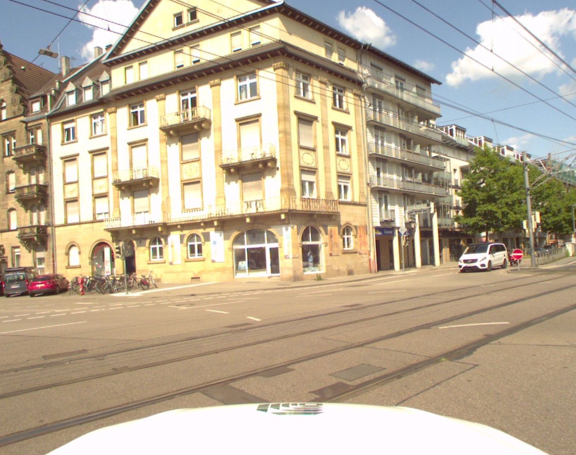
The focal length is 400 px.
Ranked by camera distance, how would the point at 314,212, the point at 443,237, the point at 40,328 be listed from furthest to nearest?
the point at 443,237, the point at 314,212, the point at 40,328

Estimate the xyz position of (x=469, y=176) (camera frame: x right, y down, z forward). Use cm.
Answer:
(2193, -598, 4949)

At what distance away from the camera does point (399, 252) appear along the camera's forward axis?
36.3 metres

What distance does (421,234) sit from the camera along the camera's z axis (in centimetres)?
4664

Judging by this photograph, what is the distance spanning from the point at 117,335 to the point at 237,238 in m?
20.3

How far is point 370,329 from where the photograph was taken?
779cm

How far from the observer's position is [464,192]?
156 ft

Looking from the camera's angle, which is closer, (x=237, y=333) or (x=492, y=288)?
(x=237, y=333)

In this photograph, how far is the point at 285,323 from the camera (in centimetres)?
916

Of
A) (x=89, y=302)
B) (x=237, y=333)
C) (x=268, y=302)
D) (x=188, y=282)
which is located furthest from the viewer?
(x=188, y=282)

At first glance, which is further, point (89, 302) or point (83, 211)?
point (83, 211)

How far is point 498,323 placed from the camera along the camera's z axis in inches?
305

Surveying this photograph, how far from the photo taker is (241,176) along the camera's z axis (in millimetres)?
28883

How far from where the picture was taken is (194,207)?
3054 centimetres

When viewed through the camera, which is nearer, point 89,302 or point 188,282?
point 89,302

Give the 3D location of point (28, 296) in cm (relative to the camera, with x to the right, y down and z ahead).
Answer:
(-1876, 498, 2891)

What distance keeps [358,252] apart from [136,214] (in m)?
18.1

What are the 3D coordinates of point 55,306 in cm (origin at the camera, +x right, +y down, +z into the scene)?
(-1121, 378, 1923)

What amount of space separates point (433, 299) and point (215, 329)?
275 inches

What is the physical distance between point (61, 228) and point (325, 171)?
23.8 metres

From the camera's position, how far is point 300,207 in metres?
27.7

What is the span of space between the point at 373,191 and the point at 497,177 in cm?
2037

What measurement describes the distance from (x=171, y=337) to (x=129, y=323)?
3.32 metres
